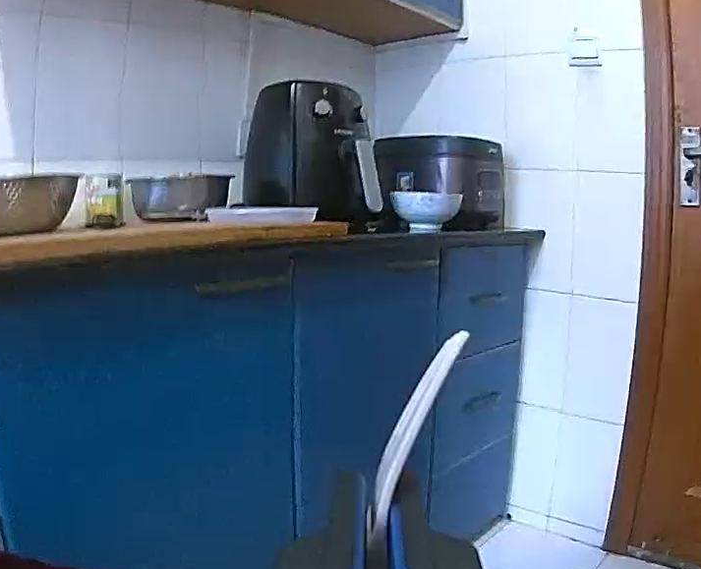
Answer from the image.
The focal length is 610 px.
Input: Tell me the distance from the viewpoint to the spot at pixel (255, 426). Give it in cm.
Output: 84.6
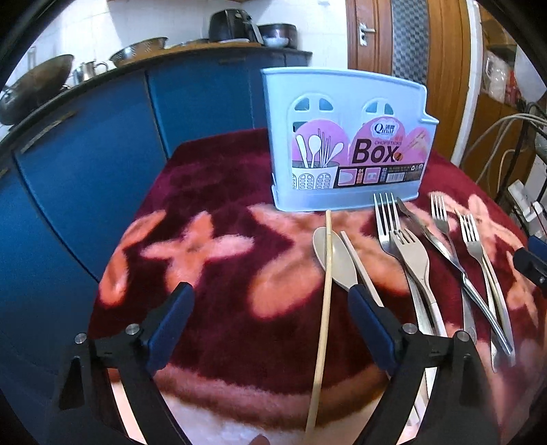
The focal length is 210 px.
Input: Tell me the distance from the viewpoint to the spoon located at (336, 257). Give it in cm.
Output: 15.6
